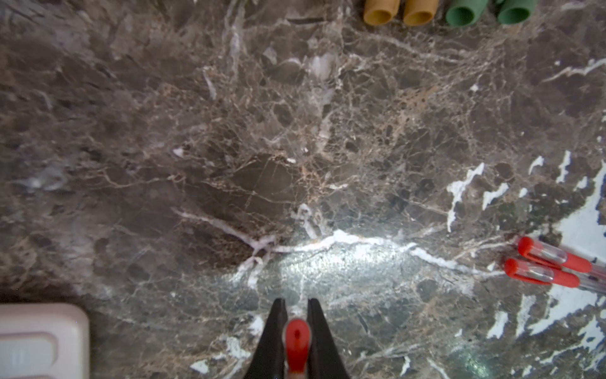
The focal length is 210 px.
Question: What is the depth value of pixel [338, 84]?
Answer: 0.105 metres.

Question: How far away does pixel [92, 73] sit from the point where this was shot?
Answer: 0.087 metres.

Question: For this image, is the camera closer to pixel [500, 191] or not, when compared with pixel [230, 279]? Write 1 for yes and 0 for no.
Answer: 0

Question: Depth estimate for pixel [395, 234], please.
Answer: 0.129 metres.

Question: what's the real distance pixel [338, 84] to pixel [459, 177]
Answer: 0.093 metres.

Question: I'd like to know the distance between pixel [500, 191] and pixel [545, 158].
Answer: 0.036 metres.

